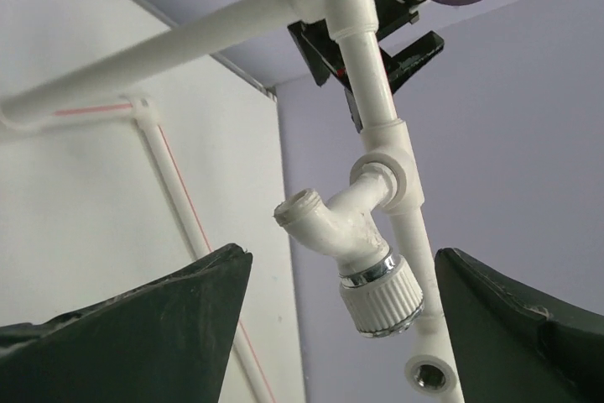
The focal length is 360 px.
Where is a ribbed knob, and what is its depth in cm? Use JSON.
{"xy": [382, 300], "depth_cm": 16.5}
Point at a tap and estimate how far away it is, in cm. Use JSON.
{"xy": [351, 228], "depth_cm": 16.1}
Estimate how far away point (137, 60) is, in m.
0.28
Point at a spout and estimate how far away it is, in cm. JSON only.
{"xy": [295, 208], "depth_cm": 13.9}
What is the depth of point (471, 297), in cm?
10.3
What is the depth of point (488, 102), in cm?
73.3
